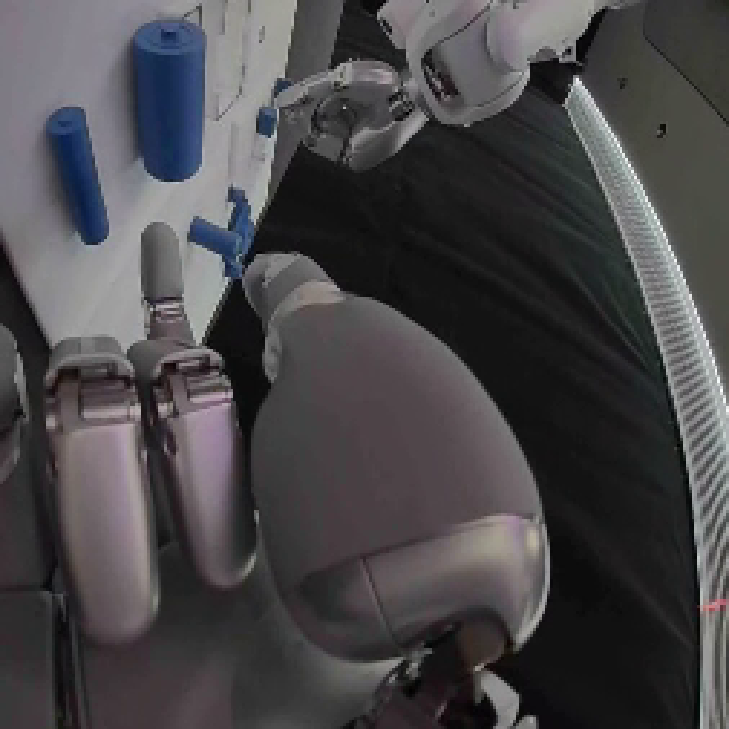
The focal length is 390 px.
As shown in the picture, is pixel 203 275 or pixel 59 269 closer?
pixel 59 269

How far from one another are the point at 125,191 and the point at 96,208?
0.047 m

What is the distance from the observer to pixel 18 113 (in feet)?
0.254

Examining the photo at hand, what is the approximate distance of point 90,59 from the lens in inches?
3.98

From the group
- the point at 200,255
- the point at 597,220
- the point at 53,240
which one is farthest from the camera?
the point at 597,220

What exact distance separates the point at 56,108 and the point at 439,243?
127.8 cm

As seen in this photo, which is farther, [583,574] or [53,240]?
[583,574]

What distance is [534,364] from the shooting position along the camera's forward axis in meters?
1.212

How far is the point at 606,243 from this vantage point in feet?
5.867

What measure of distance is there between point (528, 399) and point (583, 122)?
2274 mm

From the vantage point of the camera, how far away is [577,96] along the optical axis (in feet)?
8.533

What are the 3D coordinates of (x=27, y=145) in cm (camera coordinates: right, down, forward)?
(-11.1, -5.7, 8.6)

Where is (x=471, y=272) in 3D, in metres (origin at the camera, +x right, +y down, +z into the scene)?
(0.364, -0.239, 1.289)

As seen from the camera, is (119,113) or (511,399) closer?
(119,113)

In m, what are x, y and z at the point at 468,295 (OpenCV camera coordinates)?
(0.336, -0.170, 1.237)

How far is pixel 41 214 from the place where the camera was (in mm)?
106

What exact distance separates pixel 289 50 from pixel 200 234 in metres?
0.274

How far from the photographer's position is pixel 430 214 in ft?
4.422

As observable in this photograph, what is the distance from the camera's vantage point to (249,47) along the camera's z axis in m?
0.246

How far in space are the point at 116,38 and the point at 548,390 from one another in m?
1.287

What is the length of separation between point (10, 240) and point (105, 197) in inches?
2.43

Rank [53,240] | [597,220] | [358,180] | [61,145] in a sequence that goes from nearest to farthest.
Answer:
[61,145] → [53,240] → [358,180] → [597,220]

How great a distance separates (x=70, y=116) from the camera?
3.76 inches
